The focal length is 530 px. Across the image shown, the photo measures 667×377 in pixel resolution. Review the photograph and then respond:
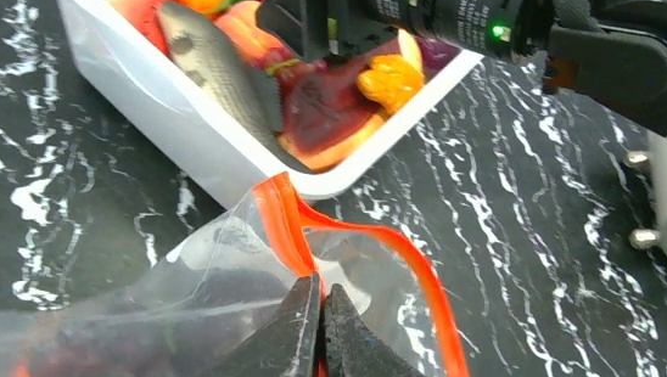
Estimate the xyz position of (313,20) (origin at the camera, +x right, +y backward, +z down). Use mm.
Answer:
(-13, -348, -108)

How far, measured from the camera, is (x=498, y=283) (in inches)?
21.82

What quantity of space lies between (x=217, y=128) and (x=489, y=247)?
345mm

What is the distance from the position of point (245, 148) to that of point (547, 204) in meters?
0.42

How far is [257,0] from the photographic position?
1.773 feet

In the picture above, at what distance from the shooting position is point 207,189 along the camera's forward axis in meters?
0.47

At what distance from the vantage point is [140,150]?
0.49 m

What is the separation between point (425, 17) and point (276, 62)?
19.9 centimetres

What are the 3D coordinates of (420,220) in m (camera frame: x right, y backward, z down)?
(0.092, -0.559, 0.035)

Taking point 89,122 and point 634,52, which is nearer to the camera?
point 634,52

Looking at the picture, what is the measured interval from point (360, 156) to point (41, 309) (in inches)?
10.67

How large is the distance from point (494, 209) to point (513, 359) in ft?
0.56

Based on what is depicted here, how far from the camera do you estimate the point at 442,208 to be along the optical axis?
57.7cm

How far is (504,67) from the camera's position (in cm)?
72.9

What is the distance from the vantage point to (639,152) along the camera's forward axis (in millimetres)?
709

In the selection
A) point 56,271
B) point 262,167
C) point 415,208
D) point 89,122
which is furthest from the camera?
point 415,208

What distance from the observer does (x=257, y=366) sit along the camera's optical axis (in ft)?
0.27

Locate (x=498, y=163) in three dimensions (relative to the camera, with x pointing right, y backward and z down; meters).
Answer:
(0.199, -0.639, -0.029)

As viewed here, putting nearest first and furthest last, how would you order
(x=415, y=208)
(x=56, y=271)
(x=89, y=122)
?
(x=56, y=271) → (x=89, y=122) → (x=415, y=208)

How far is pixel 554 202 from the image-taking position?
0.64 meters

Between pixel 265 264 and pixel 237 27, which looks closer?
pixel 265 264

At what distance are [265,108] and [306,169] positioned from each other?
64mm

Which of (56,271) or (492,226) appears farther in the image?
(492,226)
